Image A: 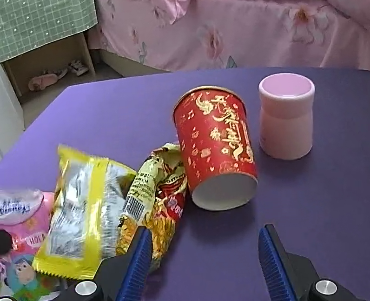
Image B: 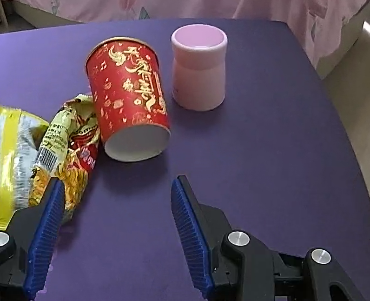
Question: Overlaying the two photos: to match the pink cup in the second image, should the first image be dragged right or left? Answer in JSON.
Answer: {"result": "left"}

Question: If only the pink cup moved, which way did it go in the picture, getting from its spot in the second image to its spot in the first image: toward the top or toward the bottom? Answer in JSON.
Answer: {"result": "toward the bottom"}

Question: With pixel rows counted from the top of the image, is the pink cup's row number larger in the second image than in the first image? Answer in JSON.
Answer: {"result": "no"}

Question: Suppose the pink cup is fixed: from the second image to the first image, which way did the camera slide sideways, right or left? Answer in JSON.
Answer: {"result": "left"}

